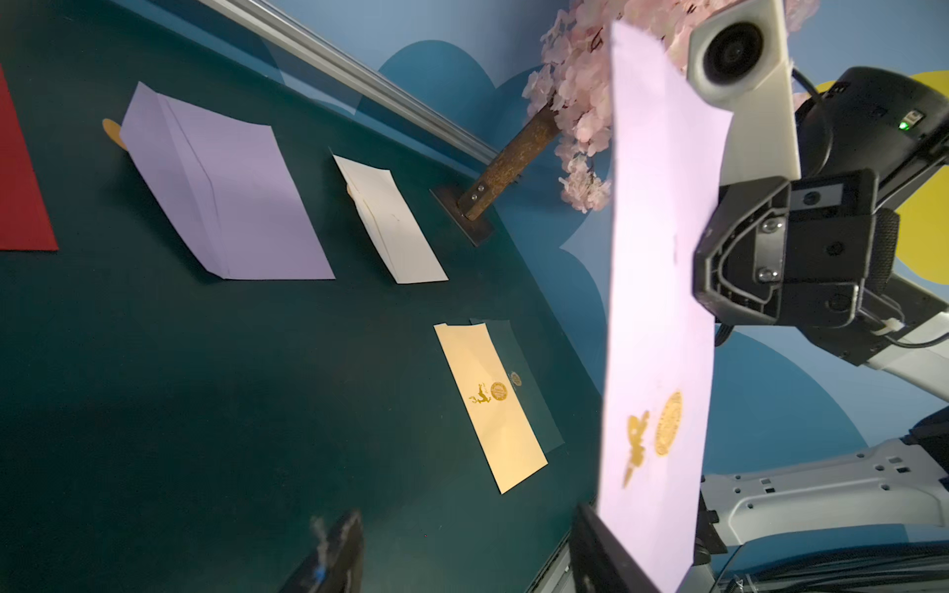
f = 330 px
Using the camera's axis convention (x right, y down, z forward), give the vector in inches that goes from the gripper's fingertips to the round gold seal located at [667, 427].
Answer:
(2.8, -0.6, 0.9)
